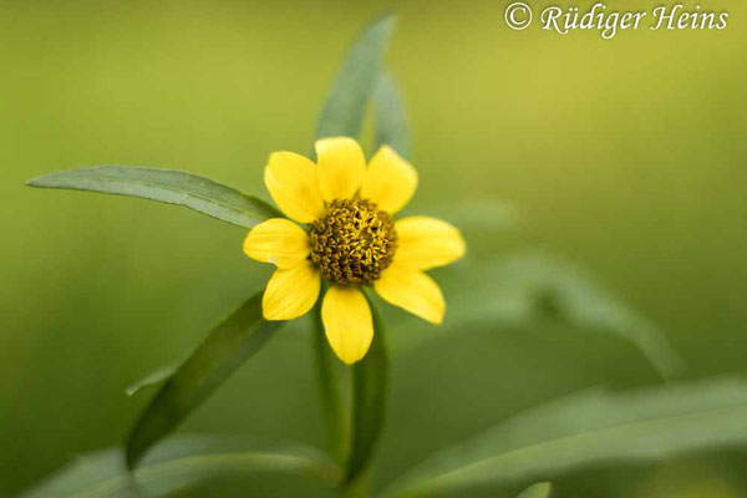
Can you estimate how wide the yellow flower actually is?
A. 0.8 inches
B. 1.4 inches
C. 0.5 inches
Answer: B
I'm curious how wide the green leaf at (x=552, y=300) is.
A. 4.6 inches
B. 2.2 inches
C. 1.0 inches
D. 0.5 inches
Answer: D
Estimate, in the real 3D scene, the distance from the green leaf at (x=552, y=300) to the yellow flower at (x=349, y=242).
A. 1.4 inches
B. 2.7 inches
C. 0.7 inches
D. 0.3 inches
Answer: B
